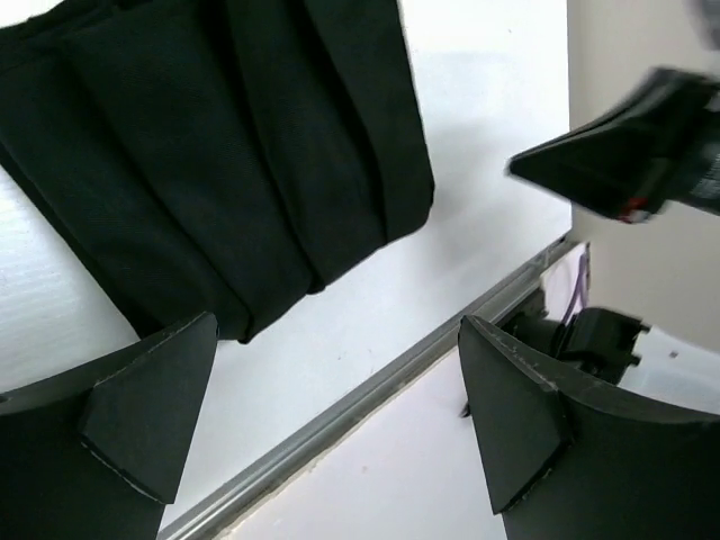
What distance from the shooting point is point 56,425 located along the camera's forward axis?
7.1 centimetres

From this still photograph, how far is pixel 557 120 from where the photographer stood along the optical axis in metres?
0.656

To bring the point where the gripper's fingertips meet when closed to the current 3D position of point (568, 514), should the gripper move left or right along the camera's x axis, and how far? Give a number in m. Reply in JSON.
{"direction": "right", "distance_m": 0.042}

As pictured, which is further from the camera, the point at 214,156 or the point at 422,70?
the point at 422,70

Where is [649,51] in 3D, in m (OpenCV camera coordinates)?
(0.418, -0.314, 0.619)

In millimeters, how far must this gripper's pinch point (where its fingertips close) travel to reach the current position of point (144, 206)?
139

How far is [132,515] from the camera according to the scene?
0.095 metres

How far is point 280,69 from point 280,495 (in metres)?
0.305

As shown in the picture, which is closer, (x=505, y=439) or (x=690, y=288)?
(x=505, y=439)

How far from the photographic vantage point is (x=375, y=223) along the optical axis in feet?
1.223

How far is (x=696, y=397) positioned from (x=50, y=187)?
57.1cm

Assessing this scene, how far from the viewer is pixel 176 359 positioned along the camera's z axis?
0.118m

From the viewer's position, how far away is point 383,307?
1.327 ft

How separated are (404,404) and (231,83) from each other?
1.082 feet

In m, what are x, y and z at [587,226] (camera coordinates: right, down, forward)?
(0.412, -0.082, 0.774)

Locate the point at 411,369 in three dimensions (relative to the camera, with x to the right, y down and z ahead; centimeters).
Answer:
(5.8, 9.9, 45.3)

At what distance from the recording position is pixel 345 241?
0.347m

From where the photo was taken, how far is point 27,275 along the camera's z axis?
8.03 inches

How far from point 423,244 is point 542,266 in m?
0.341

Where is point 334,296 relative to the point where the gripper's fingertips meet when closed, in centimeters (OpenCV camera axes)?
(-1.1, 0.2, 20.8)

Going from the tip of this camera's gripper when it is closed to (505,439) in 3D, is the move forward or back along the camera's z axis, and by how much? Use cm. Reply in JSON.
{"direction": "back", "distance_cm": 4.5}

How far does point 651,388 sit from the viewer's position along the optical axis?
462mm

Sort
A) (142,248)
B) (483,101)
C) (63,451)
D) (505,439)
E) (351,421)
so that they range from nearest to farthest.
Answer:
(63,451)
(505,439)
(142,248)
(351,421)
(483,101)

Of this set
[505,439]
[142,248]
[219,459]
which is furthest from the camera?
[219,459]

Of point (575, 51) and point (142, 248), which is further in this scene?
point (575, 51)

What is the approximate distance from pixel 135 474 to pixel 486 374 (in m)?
0.089

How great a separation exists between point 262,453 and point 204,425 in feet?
0.197
